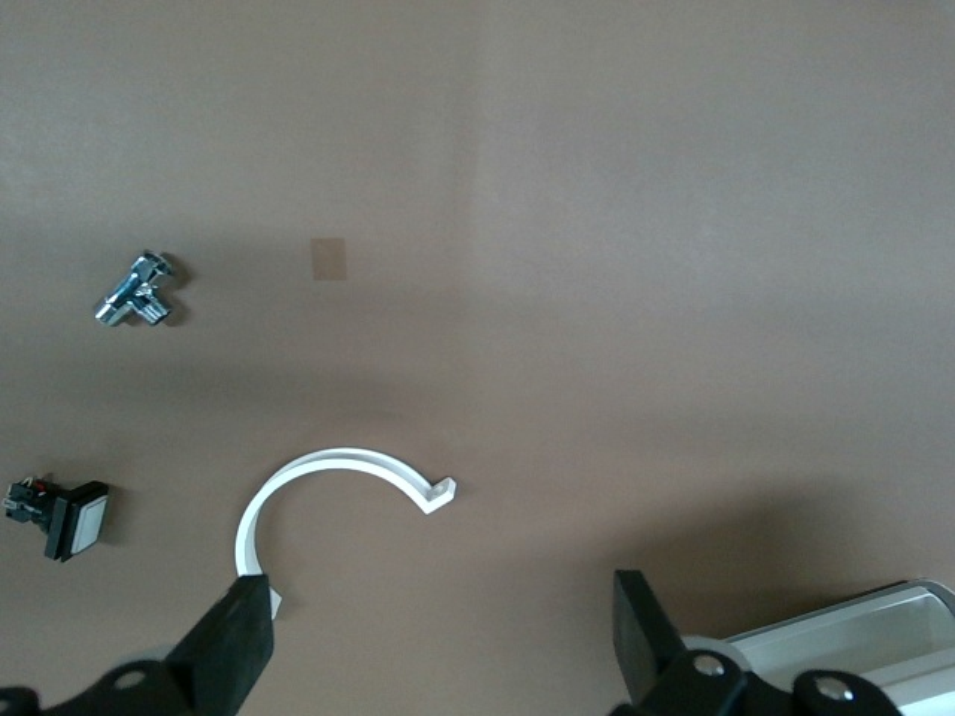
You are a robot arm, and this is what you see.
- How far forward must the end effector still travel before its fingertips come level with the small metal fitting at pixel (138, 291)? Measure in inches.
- 9.4 inches
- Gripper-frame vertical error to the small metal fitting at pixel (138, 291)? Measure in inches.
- 3.6 inches up
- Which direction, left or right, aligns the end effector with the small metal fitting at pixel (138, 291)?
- left
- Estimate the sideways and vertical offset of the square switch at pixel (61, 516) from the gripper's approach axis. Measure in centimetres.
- 28.8 centimetres to the left, 6.7 centimetres down
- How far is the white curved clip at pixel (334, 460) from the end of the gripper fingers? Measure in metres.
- 0.287 metres
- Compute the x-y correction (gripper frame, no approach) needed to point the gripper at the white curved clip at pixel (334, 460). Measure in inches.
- 4.0 inches to the left, 1.3 inches down
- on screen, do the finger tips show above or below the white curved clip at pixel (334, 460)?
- below
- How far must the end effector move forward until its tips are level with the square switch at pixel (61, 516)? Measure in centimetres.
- 23.7 centimetres
